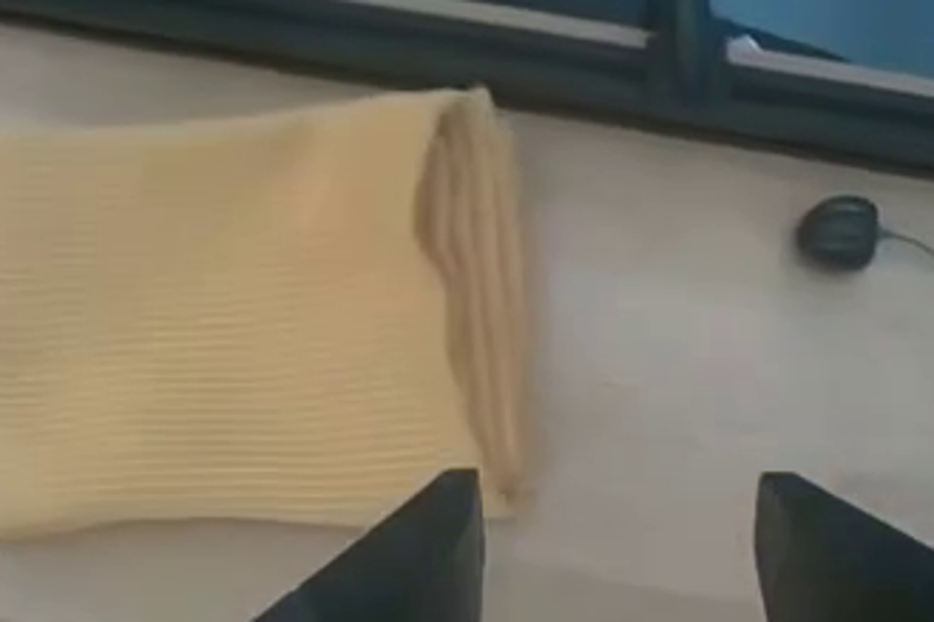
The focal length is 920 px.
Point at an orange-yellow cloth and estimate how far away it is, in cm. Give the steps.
Pixel: (214, 316)
Opposite edges: (221, 119), (242, 519)
Size in the image = √((242 - 221)² + (519 - 119)²) = 401 px
True size ≈ 11.9 cm
Distance from the camera = focal length · true size / size in the image = 920 · 11.9 / 401 = 27.3 cm
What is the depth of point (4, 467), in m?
0.27
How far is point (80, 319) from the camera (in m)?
0.27
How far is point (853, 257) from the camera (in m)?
0.29
